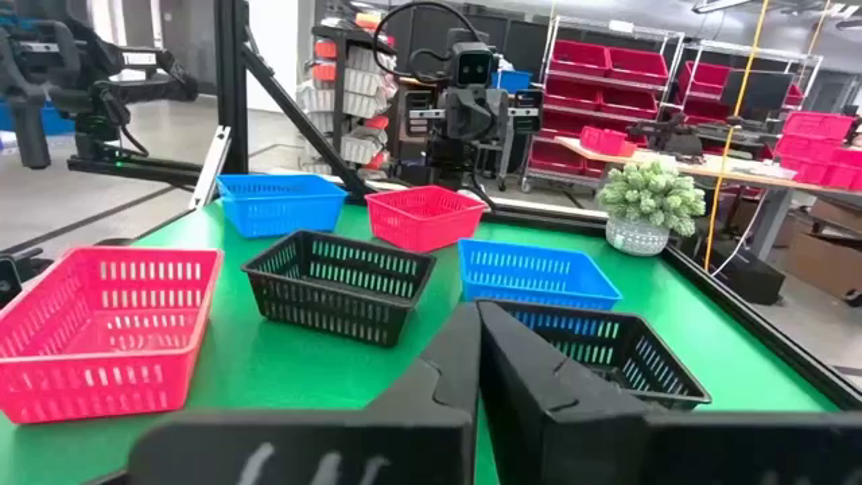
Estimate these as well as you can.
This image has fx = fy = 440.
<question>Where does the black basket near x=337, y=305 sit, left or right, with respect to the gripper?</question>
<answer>For the black basket near x=337, y=305, it's left.</answer>
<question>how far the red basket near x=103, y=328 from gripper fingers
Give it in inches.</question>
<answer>Around 14.3 in, I'd say.</answer>
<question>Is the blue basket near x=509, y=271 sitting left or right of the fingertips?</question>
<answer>Right, I think.</answer>
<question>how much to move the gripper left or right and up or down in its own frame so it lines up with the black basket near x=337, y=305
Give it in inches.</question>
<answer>The gripper should go 3.5 in to the left and 4.6 in down.</answer>
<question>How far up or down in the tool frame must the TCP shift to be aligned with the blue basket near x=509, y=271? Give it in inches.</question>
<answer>In the tool frame, the vertical correction needed to align with the blue basket near x=509, y=271 is 5.7 in down.</answer>
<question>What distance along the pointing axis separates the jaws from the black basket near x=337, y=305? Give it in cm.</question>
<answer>About 22.5 cm, forward only.</answer>
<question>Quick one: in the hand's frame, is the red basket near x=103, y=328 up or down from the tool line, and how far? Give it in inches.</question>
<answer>The gripper's vertical error to the red basket near x=103, y=328, expressed in its own frame, is 4.9 in down.</answer>
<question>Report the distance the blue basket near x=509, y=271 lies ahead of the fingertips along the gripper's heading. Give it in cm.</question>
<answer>35.8 cm or so.</answer>
